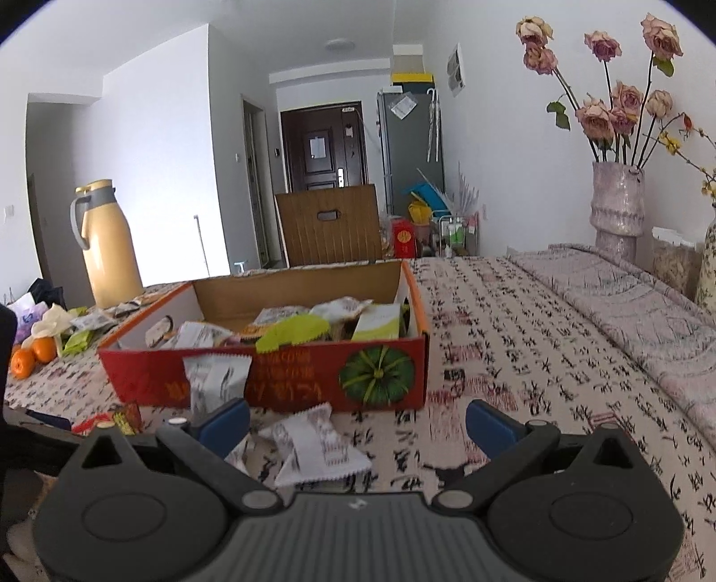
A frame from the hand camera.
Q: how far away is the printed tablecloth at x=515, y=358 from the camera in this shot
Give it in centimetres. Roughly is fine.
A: Roughly 32 centimetres.
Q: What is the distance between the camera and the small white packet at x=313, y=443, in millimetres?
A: Roughly 204 millimetres.
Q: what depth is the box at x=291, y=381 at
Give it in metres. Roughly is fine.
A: Roughly 0.26 metres.
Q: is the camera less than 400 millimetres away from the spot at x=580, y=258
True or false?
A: False.
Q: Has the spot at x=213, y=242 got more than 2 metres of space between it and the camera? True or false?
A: True.
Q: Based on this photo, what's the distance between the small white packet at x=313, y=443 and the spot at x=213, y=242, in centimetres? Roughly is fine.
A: Roughly 292 centimetres.
